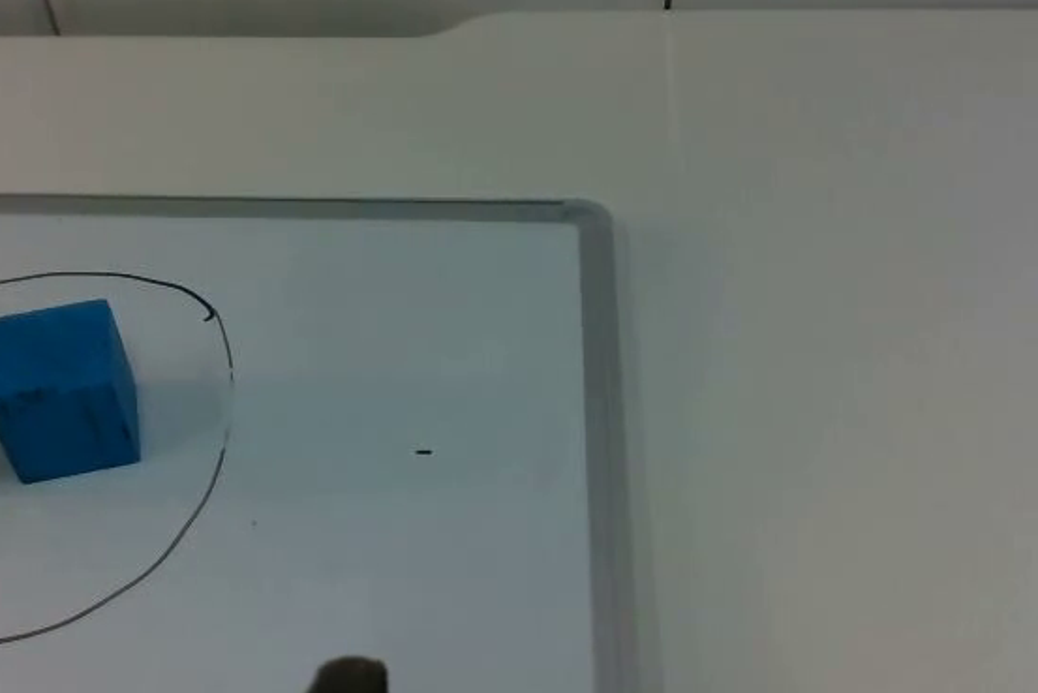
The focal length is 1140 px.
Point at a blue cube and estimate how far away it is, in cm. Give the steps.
Position in the image: (64, 389)
Edge pixels: (43, 308), (74, 474)
Apparent size = sqrt((74 - 43)**2 + (474 - 308)**2) = 169 px
Real size ~ 6.9 cm
Depth = focal length * real size / apparent size = 1140 * 6.9 / 169 = 46.5 cm
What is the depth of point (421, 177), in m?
0.614
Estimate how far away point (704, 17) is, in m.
0.707
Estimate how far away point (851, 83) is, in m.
0.654
